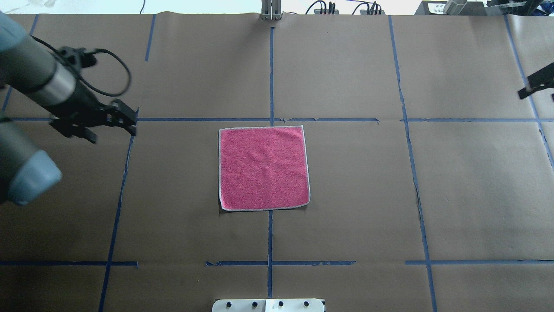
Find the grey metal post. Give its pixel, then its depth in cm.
(271, 10), 99.1 cm
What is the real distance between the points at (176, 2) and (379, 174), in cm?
101.3
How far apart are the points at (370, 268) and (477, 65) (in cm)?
73.8
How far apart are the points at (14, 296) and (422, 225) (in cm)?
101.6
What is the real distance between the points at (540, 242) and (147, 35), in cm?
128.8
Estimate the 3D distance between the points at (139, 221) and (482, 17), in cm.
126.7
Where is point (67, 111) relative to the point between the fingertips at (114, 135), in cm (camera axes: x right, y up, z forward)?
0.2, 3.3, -15.3
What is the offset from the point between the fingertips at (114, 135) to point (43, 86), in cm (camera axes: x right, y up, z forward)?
0.3, 6.2, -20.7
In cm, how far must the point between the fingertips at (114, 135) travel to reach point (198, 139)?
23.8
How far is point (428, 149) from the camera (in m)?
0.865
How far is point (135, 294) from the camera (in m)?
0.729
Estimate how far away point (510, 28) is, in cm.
102.8
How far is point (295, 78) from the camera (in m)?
0.948
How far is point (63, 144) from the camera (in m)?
0.859
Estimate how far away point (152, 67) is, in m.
0.955
